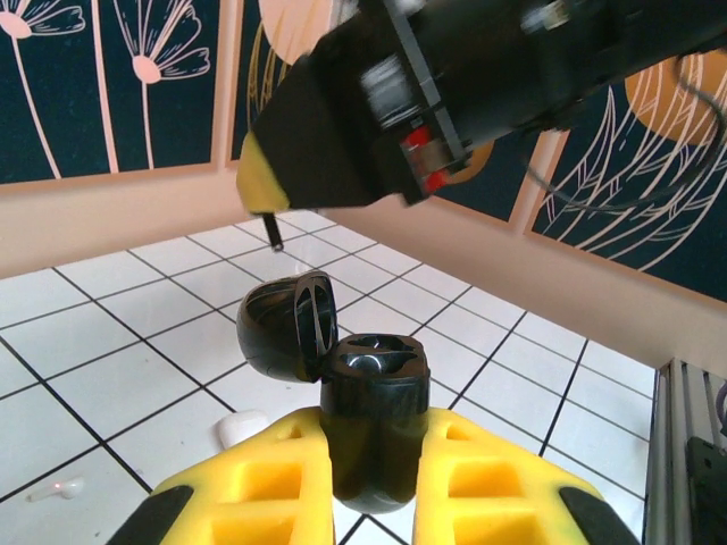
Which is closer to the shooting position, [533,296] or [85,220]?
[85,220]

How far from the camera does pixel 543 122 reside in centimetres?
16.3

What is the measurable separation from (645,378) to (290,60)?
76.4 cm

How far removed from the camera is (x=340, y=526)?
344 millimetres

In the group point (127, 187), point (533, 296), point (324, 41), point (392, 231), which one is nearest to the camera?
point (324, 41)

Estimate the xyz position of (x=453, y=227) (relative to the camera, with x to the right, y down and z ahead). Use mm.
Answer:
(175, -90, 851)

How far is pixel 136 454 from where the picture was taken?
36.4cm

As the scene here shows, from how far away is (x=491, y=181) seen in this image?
79.1 cm

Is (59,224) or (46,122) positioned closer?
(46,122)

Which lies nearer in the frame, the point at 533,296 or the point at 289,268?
the point at 289,268

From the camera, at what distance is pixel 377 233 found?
94.5cm

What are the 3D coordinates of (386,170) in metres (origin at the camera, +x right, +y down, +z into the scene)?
(0.008, -0.035, 0.149)

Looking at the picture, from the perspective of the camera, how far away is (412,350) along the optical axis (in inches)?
3.48

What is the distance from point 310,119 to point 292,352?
10.9 cm

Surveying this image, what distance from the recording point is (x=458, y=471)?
68 mm

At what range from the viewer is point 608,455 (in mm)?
476

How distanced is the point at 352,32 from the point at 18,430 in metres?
0.405

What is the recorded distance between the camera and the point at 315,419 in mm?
83

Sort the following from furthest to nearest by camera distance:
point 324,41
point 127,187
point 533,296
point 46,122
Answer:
point 533,296 > point 127,187 > point 46,122 > point 324,41

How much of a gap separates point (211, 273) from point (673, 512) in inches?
23.72

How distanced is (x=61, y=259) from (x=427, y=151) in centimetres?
61.6

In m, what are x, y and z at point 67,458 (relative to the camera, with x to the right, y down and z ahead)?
(-0.231, 0.144, 0.349)

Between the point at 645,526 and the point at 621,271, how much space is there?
41.9cm
